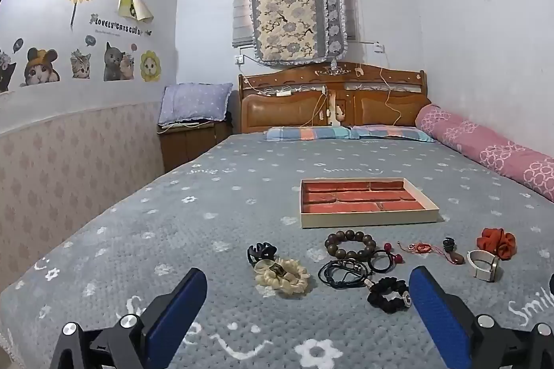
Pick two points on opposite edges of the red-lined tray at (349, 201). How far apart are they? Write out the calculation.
Actual size ≈ 34.7 cm
Edges: (300, 203), (430, 199)
Size in pixels = √((430 - 300)² + (203 - 199)²) = 130 px
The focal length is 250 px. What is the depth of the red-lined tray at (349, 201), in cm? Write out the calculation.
Distance = focal length · actual size / size in pixels = 250 · 34.7 / 130 = 66.7 cm
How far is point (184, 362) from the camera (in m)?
0.213
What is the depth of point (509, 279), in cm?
30.4
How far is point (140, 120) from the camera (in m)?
1.630
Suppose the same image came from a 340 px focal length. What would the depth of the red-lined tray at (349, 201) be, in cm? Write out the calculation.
Distance = focal length · actual size / size in pixels = 340 · 34.7 / 130 = 90.8 cm
